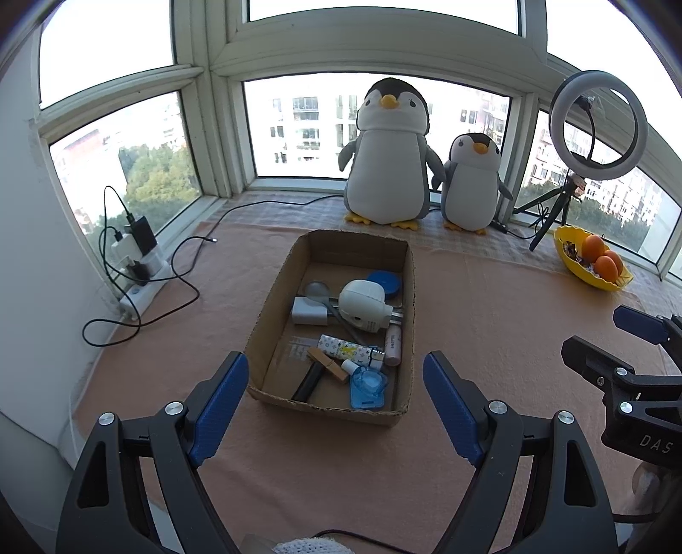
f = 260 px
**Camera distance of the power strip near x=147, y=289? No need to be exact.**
37 centimetres or so.

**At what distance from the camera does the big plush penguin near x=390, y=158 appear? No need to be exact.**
It's roughly 44 centimetres from the lens.

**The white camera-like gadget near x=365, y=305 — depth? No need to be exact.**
It's 31 centimetres away.

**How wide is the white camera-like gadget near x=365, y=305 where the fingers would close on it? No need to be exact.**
Around 7 centimetres across.

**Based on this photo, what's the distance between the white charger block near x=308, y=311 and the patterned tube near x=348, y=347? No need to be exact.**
I get 7 centimetres.

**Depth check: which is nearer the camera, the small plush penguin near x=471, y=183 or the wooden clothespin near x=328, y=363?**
The wooden clothespin.

